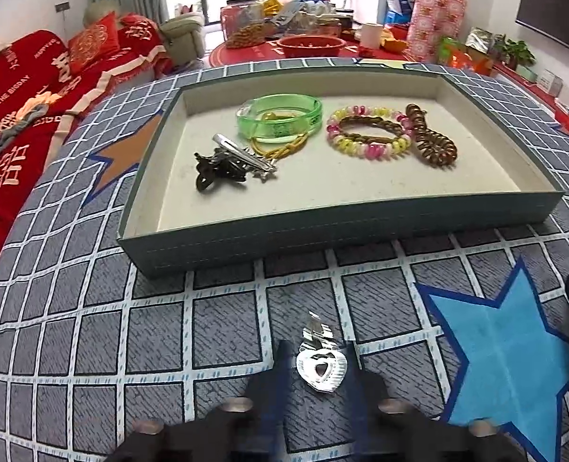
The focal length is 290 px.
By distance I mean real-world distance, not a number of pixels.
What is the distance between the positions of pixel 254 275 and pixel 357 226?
0.194 ft

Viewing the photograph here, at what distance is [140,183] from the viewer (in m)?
0.167

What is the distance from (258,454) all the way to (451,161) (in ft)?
0.744

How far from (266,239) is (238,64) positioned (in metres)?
0.373

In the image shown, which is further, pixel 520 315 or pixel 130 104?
pixel 130 104

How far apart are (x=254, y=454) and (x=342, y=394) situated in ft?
0.203

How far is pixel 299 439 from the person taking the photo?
0.097 m

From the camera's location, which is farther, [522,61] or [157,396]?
[522,61]

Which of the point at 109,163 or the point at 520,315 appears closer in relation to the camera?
the point at 520,315

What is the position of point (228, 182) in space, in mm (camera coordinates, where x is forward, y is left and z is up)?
(198, 38, 34)

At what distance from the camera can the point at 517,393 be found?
3.67 inches

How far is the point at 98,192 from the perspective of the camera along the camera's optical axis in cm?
22.2

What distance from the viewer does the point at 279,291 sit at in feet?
0.474

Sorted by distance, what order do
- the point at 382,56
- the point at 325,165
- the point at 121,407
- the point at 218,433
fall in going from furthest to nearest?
the point at 382,56 → the point at 325,165 → the point at 121,407 → the point at 218,433

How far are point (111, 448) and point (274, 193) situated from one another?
17.6 centimetres

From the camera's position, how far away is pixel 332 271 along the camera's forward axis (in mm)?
150

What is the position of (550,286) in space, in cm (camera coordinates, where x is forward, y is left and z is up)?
(12.9, -17.1, -2.9)

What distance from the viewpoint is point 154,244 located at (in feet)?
0.442

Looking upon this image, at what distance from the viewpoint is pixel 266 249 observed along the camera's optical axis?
0.494 ft

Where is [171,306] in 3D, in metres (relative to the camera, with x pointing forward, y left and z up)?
(0.144, 0.061, -0.038)

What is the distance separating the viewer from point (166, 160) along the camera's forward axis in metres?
0.216

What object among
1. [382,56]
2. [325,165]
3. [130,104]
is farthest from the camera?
[382,56]

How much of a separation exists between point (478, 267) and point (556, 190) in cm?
10.3
